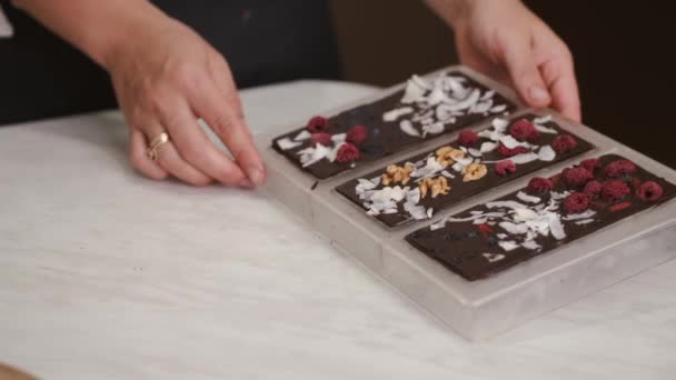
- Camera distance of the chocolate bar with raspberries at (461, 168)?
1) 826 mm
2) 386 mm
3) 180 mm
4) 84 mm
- 1
